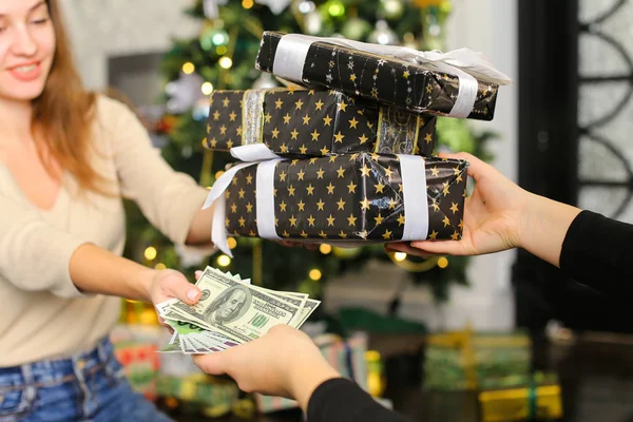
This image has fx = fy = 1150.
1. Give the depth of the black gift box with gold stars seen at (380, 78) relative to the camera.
1.32 metres
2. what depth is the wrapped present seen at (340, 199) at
1.36 metres
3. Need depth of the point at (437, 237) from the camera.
1.40 metres
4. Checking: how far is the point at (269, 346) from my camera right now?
1.24 metres
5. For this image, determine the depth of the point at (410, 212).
1.36 metres
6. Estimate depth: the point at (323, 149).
1.37 metres
